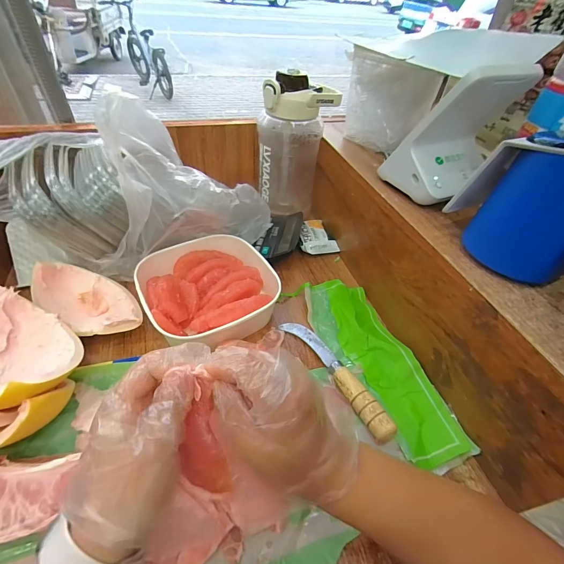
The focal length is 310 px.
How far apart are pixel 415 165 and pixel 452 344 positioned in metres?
0.20

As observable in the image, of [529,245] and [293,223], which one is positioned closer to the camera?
[529,245]

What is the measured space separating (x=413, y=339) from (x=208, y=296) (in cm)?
26.5

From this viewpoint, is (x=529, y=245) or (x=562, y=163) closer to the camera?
(x=562, y=163)

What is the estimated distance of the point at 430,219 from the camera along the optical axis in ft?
1.20

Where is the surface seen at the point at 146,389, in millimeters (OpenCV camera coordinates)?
(-92, 73, 214)

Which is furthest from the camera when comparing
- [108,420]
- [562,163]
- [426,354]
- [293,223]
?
[293,223]

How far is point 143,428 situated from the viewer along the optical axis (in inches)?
7.76

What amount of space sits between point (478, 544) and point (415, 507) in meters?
0.04

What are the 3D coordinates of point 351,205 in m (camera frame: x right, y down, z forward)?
(0.106, -0.117, 0.478)

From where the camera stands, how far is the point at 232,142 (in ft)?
1.86

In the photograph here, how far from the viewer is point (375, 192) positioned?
0.41 metres

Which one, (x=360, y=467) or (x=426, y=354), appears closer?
(x=360, y=467)

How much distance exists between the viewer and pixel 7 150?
0.39 meters

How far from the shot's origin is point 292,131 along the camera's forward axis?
48.8 cm

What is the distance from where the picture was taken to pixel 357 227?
1.563 ft

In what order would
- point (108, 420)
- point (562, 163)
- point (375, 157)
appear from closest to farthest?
point (108, 420), point (562, 163), point (375, 157)

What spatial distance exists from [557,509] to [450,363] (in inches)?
26.98

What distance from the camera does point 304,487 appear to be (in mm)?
207

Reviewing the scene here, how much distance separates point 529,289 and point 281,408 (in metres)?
0.26

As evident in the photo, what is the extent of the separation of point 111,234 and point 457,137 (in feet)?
1.50

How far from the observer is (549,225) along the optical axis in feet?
0.88

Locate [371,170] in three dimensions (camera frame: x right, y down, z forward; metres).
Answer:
(0.126, -0.158, 0.445)
